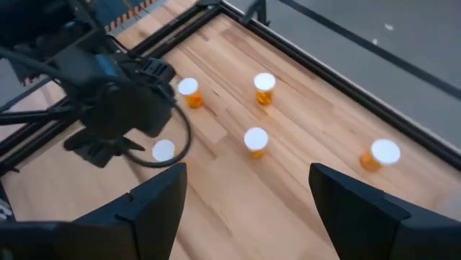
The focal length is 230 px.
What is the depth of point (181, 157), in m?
0.499
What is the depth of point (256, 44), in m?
0.630
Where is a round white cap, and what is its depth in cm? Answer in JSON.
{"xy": [264, 79], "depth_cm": 49.8}
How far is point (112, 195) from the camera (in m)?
0.499
